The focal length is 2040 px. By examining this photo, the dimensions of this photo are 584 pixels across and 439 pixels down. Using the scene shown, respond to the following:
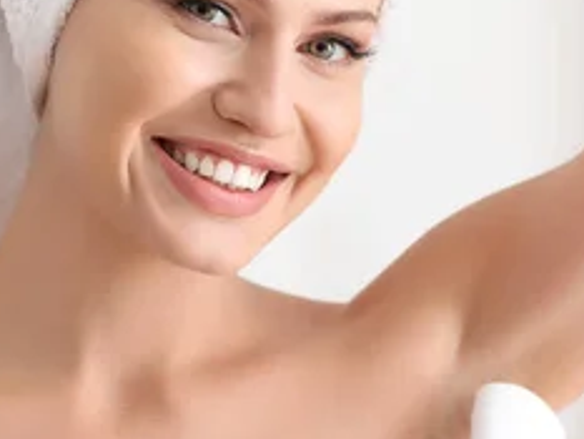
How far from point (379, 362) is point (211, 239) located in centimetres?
13

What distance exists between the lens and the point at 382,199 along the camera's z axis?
83.1 inches

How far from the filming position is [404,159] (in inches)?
84.9

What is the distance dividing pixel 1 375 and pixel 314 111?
184 millimetres

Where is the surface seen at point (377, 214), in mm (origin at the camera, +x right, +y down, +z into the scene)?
(88, -5, 2104)

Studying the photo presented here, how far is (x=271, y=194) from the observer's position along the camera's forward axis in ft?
2.68

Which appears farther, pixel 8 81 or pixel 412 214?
pixel 412 214

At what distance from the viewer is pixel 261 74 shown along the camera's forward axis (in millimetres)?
789

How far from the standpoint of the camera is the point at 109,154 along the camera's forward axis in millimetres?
806

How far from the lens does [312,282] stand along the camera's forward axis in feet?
6.49

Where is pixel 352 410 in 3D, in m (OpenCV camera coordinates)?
(0.03, 0.08, 0.89)

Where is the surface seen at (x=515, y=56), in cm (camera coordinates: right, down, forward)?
(28, -21, 258)

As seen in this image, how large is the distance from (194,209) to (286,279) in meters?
1.11

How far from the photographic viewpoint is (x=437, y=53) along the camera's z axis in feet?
7.32

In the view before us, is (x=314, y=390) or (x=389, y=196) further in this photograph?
(x=389, y=196)

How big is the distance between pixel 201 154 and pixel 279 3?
0.22ft

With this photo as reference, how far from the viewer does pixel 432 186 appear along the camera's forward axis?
2.23 metres

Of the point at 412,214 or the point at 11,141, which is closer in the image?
the point at 11,141

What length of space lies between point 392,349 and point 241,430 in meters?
0.08

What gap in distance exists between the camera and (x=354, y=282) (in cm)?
208

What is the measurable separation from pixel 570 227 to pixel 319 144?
0.42ft
